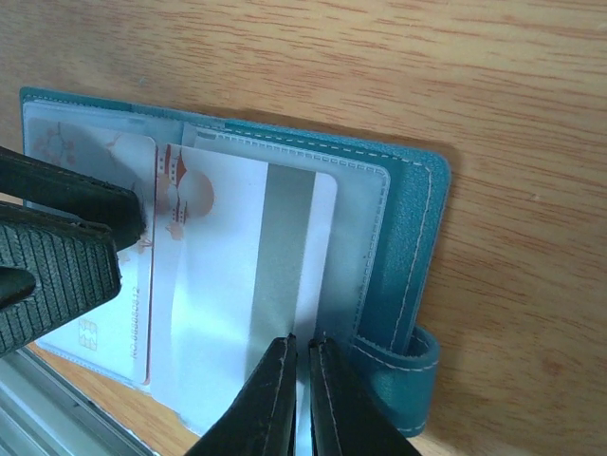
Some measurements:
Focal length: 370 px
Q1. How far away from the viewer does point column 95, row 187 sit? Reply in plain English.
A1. Judging by eye, point column 95, row 187 is 10.6 cm from the camera.

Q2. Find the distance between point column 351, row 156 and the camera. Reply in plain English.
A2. Seen from the camera, point column 351, row 156 lies at a depth of 8.5 cm.

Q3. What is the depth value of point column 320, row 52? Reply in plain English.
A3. Measured from the camera, point column 320, row 52 is 9.0 cm away.

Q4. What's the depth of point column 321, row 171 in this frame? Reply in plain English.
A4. In this image, the depth of point column 321, row 171 is roughly 8.7 cm.

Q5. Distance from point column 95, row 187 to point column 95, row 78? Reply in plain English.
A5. From point column 95, row 78 to point column 95, row 187 it is 4.8 cm.

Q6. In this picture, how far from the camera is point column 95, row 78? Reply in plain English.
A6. From the viewpoint of this photo, point column 95, row 78 is 12.9 cm away.

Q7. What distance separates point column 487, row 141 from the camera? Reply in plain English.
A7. The range from the camera to point column 487, row 141 is 7.7 cm.

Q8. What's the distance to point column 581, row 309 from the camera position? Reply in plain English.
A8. The distance from the camera to point column 581, row 309 is 7.5 cm.

